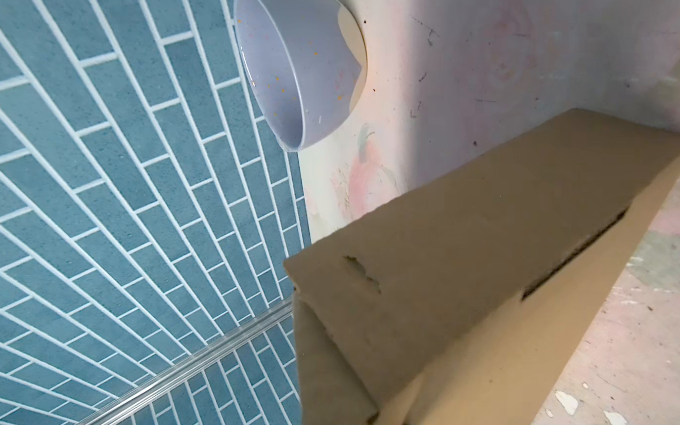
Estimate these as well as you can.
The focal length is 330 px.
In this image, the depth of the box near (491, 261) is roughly 9.4 centimeters.
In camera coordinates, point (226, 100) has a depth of 49.2 centimeters.
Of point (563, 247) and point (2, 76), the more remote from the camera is point (2, 76).
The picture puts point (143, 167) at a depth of 47.6 centimeters.
